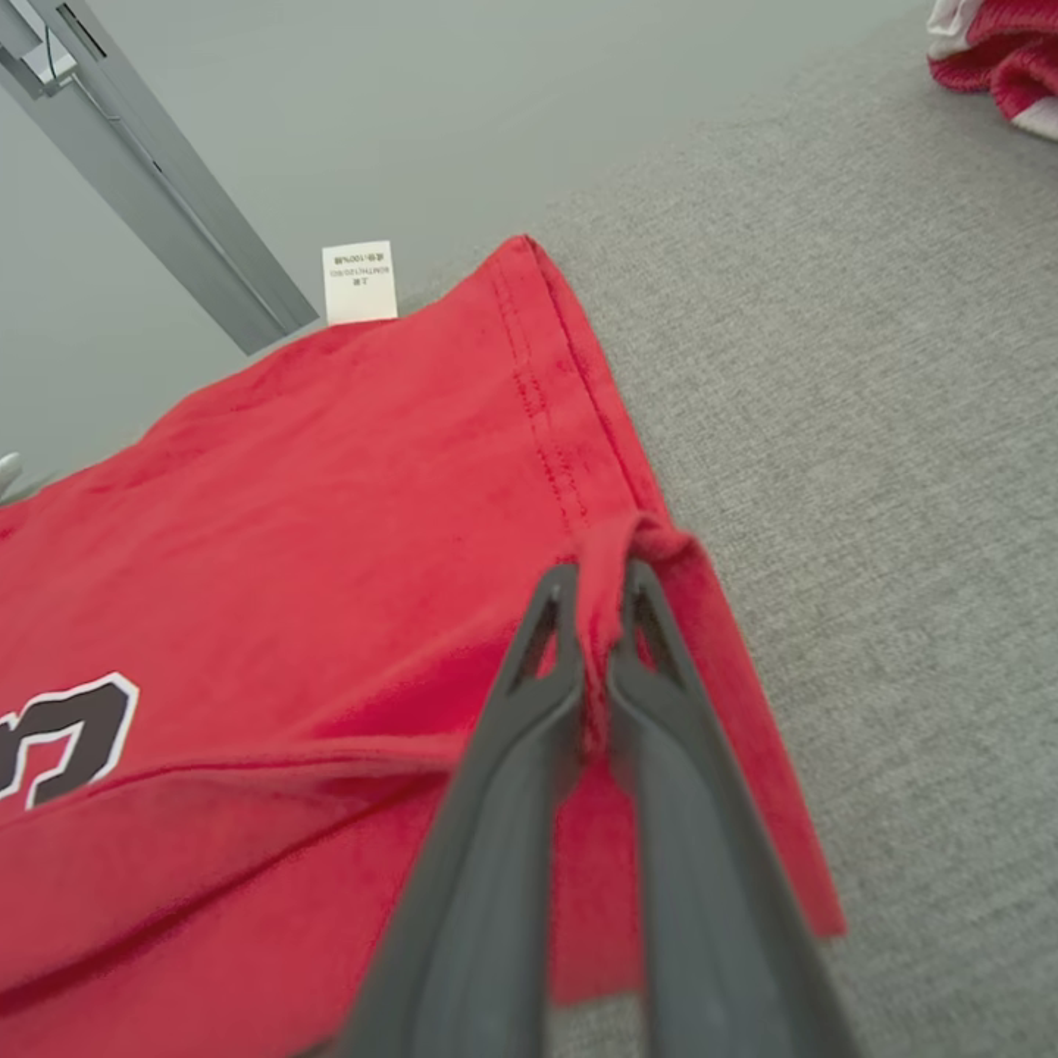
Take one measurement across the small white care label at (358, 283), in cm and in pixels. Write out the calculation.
True size ≈ 3.0 cm
Opposite edges: (354, 245), (362, 321)
Apparent size = sqrt((362 - 354)^2 + (321 - 245)^2) = 76 px
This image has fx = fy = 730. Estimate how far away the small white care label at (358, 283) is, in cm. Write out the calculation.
Distance from the camera = focal length * true size / apparent size = 730 * 3.0 / 76 = 28.8 cm
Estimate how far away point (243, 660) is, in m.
0.182
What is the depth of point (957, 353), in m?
0.167
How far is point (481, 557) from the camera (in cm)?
17.3
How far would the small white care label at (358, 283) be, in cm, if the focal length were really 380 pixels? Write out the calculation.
Distance from the camera = focal length * true size / apparent size = 380 * 3.0 / 76 = 15.0 cm
